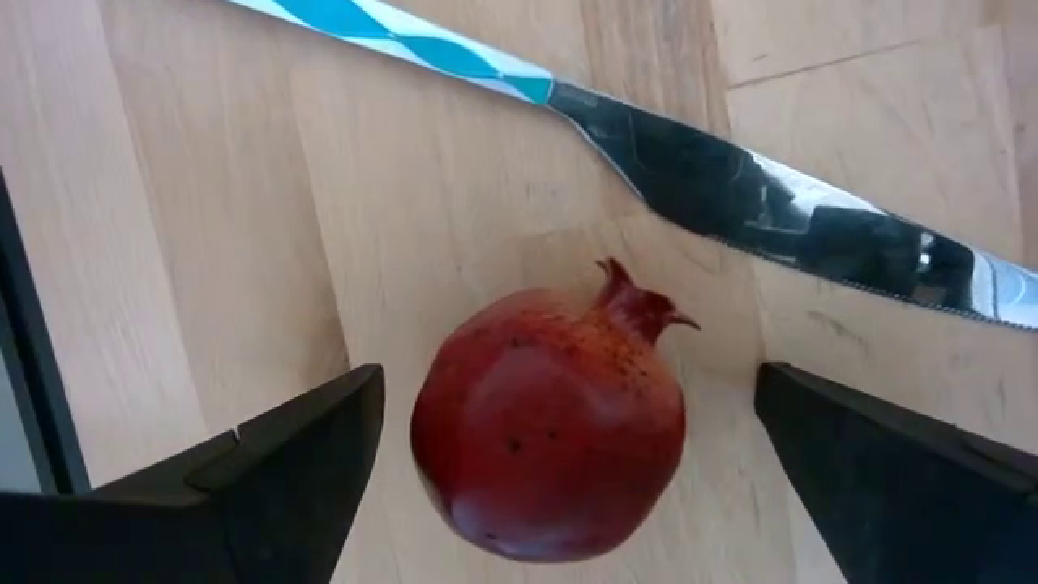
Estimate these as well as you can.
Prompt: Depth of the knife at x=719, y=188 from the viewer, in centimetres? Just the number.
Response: 10

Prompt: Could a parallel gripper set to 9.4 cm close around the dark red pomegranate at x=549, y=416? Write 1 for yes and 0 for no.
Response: 1

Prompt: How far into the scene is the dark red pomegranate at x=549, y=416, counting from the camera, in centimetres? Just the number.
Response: 8

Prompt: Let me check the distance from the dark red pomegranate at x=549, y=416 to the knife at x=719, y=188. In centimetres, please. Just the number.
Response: 5

